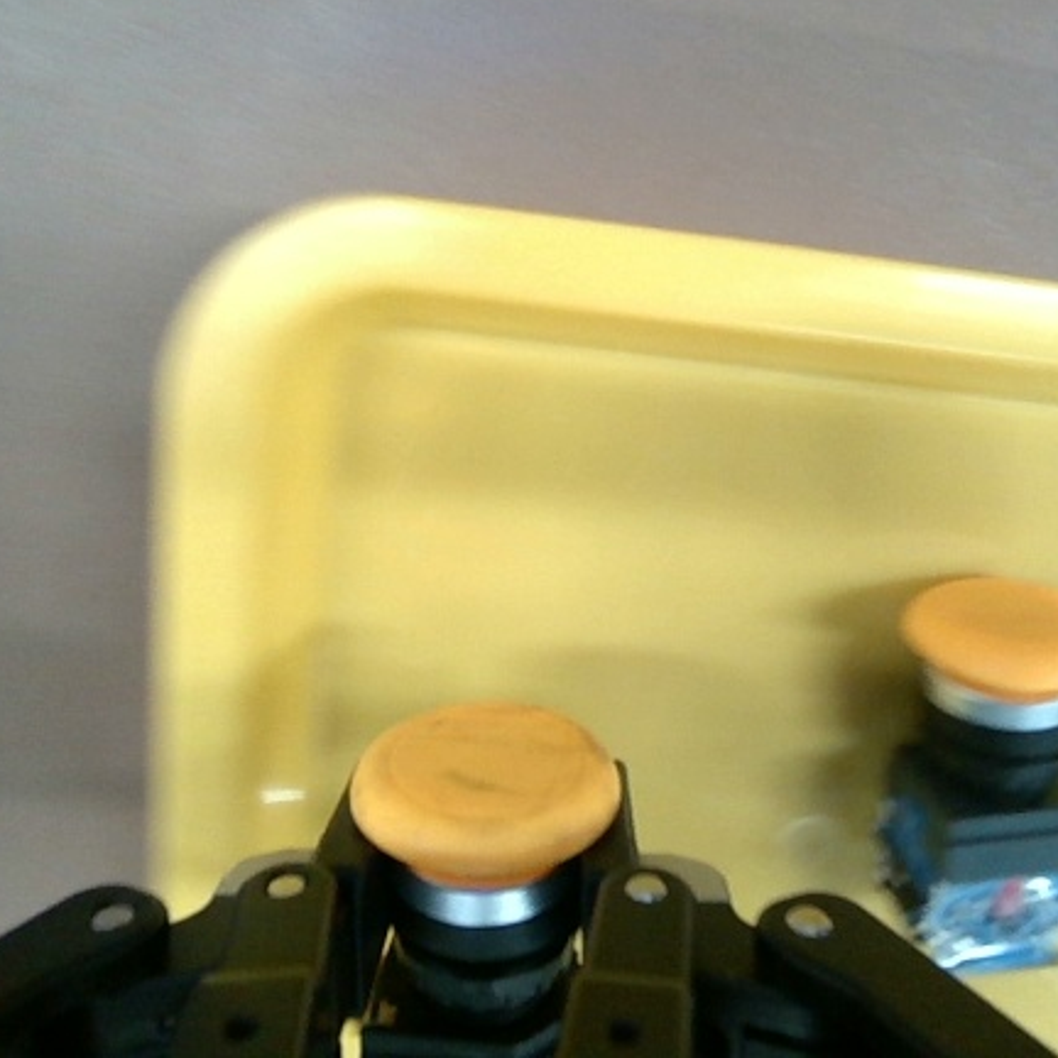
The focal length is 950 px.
Q1. Determine whether the yellow-orange cap near (486, 794) is wider than 7.4 cm. Reply YES or NO.
A1. NO

Q2. Give me the range from the camera to the yellow-orange cap near (486, 794). Reply in plain English.
A2. The camera is 13.8 cm from the yellow-orange cap near (486, 794).

